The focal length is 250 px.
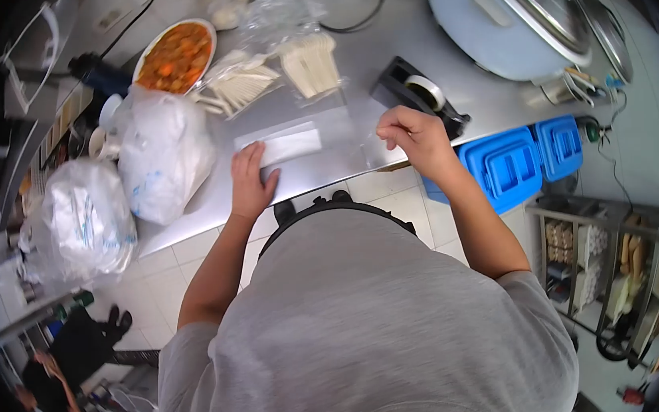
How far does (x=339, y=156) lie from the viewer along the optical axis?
95.3cm

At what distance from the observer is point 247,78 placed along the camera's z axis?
0.47m

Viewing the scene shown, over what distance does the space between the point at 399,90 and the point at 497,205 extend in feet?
2.13

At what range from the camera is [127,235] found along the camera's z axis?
438 millimetres

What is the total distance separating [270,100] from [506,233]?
19.69 inches

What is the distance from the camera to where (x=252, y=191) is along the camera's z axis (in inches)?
17.46

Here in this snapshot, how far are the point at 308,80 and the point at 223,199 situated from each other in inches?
13.37

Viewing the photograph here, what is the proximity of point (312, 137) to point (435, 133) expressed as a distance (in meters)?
0.26

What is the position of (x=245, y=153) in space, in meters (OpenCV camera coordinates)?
(-0.163, -0.102, 0.446)

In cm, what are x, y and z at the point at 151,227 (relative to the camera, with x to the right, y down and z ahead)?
(-45.9, 5.2, 50.8)

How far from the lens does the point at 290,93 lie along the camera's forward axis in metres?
0.47

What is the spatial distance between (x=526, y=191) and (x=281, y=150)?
959 millimetres

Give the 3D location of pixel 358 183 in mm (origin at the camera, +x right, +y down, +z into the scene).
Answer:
(154, -119, 1295)

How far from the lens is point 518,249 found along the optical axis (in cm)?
28.4

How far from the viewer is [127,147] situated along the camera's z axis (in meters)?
0.39

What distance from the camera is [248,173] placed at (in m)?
0.44

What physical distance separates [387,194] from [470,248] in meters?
1.04

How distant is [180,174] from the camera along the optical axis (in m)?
0.40
